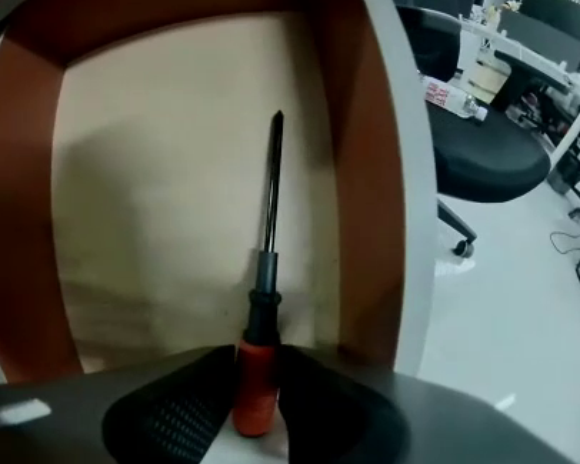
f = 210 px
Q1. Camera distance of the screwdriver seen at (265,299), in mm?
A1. 96

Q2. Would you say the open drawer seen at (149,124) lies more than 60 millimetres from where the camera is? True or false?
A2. true

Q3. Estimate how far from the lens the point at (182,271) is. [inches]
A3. 4.0

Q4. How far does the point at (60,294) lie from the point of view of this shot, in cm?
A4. 8.3

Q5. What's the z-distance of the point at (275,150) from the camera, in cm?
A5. 10.0

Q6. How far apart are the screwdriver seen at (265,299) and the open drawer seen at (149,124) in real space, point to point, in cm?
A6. 10.9

